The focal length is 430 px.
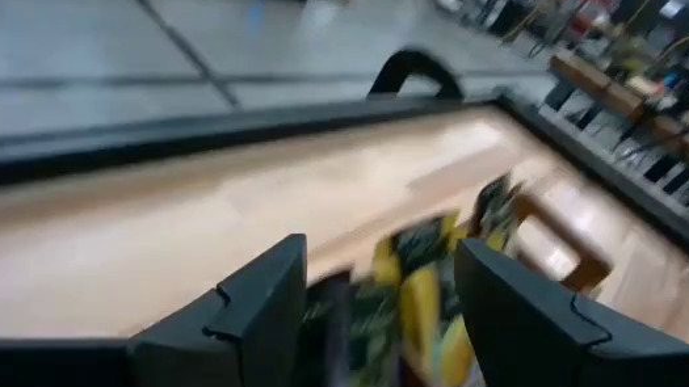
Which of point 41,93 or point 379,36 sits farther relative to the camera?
point 379,36

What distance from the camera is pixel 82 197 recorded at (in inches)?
7.79

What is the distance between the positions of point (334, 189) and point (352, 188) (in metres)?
0.02

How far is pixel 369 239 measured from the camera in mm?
266

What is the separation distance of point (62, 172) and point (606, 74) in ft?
5.19

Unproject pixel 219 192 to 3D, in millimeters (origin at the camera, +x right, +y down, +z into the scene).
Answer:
(-70, -1, 239)

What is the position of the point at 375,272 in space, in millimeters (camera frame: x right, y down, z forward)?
(12, 30, 160)

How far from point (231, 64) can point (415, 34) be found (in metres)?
2.32

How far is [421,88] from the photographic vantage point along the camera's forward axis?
49.7 cm

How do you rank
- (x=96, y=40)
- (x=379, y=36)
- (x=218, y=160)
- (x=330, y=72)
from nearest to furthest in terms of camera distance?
(x=218, y=160) < (x=96, y=40) < (x=330, y=72) < (x=379, y=36)

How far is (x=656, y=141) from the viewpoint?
1218 millimetres

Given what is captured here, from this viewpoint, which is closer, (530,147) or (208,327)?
(208,327)

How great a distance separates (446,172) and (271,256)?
0.31 m

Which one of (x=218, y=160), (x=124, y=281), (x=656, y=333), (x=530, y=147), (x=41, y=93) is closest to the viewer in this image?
(x=656, y=333)

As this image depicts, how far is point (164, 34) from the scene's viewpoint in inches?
82.42

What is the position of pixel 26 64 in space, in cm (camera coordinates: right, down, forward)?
(-115.0, -46.6, 153.6)

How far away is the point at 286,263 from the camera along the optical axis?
86mm

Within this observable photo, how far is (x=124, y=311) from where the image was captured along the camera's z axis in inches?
6.65

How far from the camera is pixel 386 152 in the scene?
1.165ft

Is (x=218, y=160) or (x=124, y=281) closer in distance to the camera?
(x=124, y=281)

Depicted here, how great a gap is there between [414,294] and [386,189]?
0.16m

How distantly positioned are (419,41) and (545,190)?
362.7 cm

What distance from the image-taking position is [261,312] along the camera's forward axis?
2.62 inches
